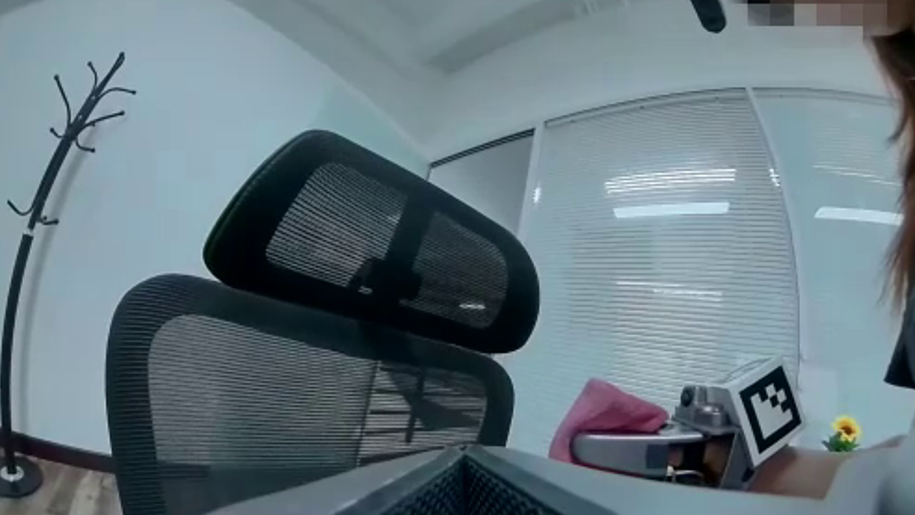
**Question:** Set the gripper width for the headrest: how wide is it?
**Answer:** About 16.8 centimeters.

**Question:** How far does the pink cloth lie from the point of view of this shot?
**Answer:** About 20.6 centimeters.

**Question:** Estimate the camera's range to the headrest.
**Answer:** About 23.8 centimeters.

